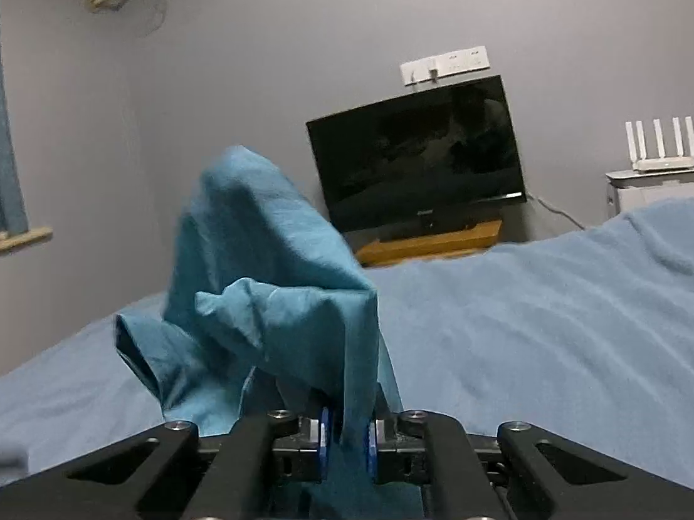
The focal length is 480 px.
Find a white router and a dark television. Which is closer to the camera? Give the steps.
White router: at (639, 157), depth ≈ 157.2 cm
Dark television: at (427, 151), depth ≈ 179.0 cm
Compare the depths: 157.2 < 179.0
Closer: white router
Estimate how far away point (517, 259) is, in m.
0.819
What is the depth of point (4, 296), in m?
1.924
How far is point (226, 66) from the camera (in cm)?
227.7
